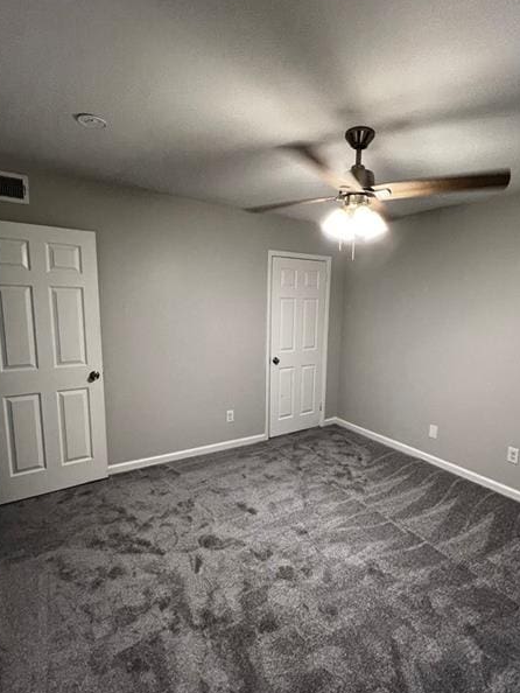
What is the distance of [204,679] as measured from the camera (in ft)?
5.00

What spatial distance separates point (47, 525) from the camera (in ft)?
8.56

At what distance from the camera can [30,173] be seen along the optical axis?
9.17ft

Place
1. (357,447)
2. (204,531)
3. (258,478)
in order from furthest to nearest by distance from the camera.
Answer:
(357,447), (258,478), (204,531)

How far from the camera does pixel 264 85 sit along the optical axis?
160 centimetres

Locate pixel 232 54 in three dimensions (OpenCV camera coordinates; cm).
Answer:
(-9, -106, 141)

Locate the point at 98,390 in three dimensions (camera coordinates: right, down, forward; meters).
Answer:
(-1.31, 0.36, 3.16)

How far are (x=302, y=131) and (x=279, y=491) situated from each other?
8.28 feet

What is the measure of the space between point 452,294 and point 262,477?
7.69ft

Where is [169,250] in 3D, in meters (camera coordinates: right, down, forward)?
(-0.78, -0.84, 3.37)

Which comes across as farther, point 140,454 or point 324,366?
point 324,366

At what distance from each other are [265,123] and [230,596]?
2416 mm

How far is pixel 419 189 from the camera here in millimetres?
1772

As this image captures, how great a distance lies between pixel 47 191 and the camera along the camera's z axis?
2.86 metres

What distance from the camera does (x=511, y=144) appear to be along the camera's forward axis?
1.98 meters

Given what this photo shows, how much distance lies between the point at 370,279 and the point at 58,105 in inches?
125

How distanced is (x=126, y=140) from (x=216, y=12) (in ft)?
3.87

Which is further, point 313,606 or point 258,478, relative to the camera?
point 258,478

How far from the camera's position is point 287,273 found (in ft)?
13.3

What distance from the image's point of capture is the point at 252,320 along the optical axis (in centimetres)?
388

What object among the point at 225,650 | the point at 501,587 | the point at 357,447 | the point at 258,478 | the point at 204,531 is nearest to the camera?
the point at 225,650

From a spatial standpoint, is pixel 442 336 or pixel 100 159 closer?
pixel 100 159

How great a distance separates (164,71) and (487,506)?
11.0 ft
